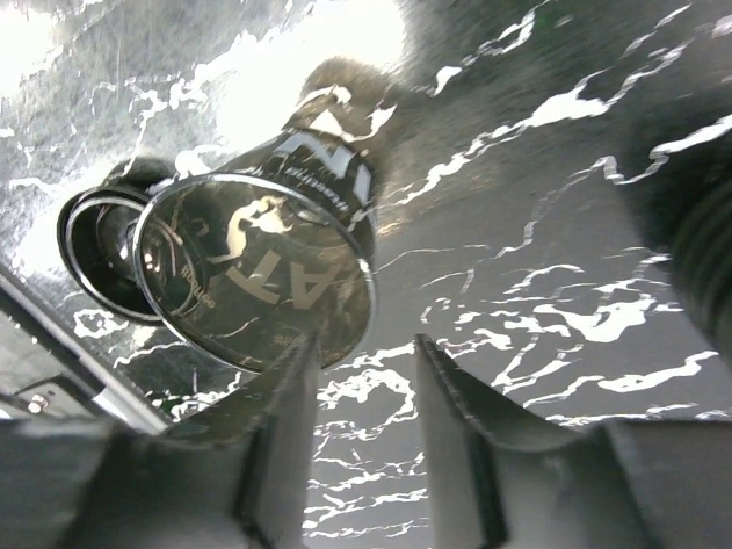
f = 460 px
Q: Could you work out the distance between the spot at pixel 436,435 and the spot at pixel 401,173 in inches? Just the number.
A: 6.0
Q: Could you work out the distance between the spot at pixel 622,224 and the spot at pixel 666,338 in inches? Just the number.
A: 3.3
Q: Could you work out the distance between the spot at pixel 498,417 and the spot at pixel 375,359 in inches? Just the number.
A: 9.0
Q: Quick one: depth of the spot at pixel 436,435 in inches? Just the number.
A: 3.9
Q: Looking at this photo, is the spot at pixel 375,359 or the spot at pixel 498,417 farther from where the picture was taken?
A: spot at pixel 375,359
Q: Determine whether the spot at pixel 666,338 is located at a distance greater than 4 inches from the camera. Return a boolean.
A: True
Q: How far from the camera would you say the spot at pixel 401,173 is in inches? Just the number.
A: 8.9
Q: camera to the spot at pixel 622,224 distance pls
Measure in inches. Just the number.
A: 8.7
